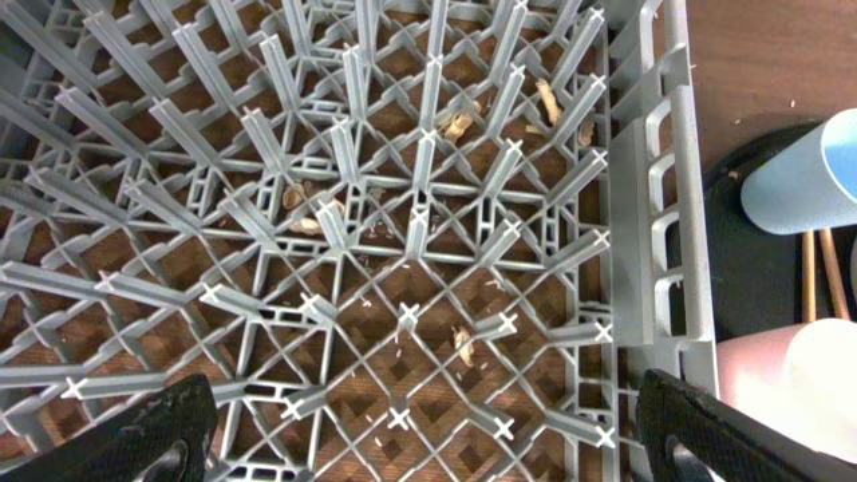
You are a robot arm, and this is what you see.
Distance of the small light blue cup from the lens?
30.4 centimeters
Looking at the gripper, is the small light blue cup off to its left or its right?
right
